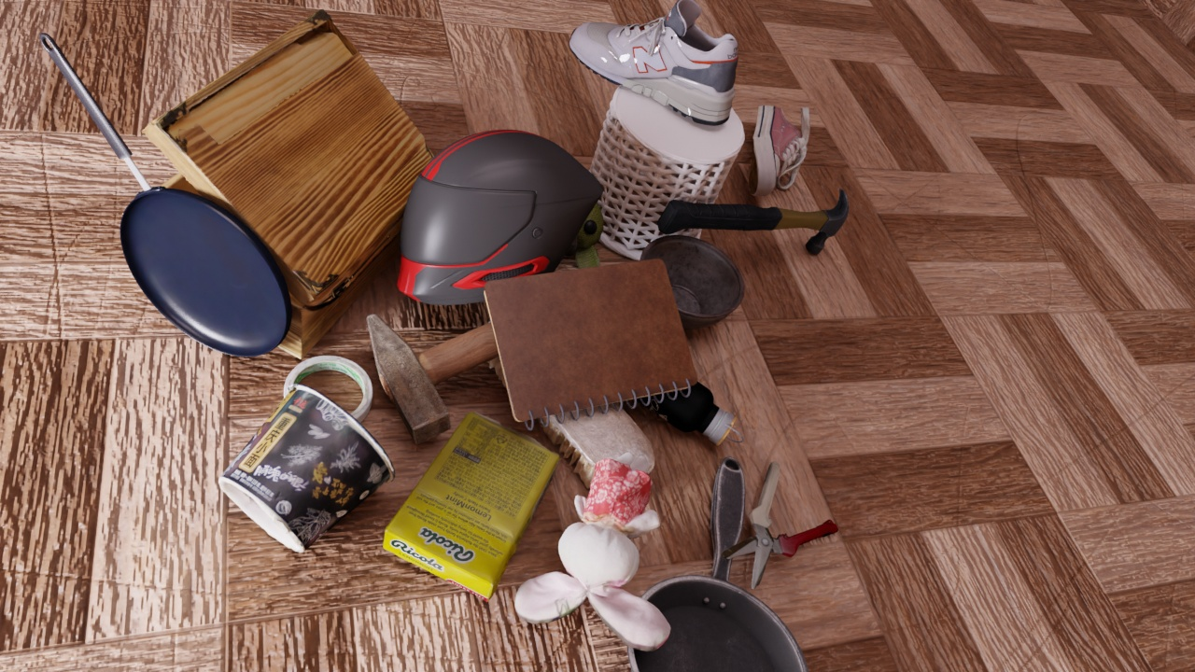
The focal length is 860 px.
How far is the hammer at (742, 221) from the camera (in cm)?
119.9
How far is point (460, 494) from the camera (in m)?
0.871
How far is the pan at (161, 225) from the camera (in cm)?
84.8
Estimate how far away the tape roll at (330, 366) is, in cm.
93.9
